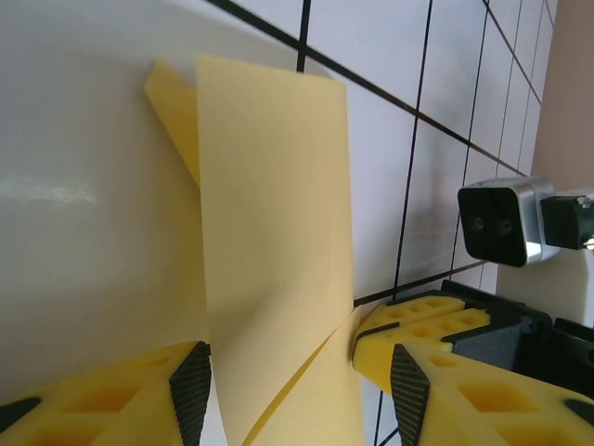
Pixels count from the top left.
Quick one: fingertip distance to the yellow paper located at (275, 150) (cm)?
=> ~5.9cm
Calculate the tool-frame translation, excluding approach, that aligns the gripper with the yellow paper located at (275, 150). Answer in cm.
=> 0.8cm to the left, 4.4cm up
